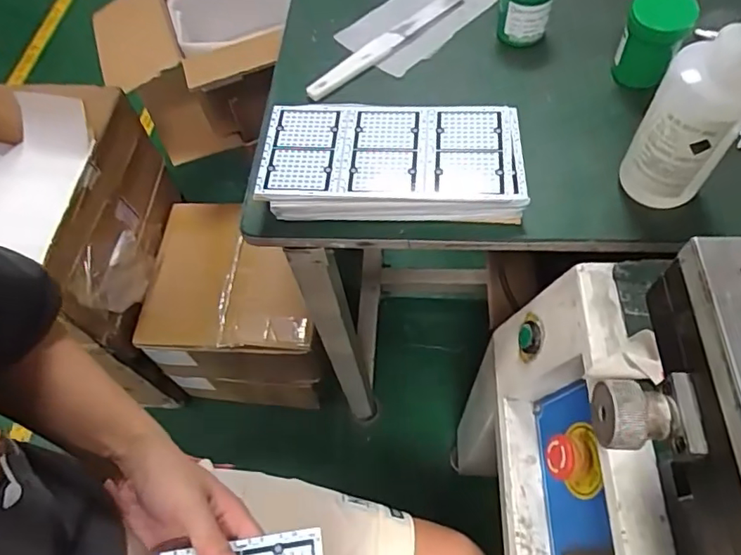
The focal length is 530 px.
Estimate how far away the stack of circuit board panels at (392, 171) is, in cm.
54.3
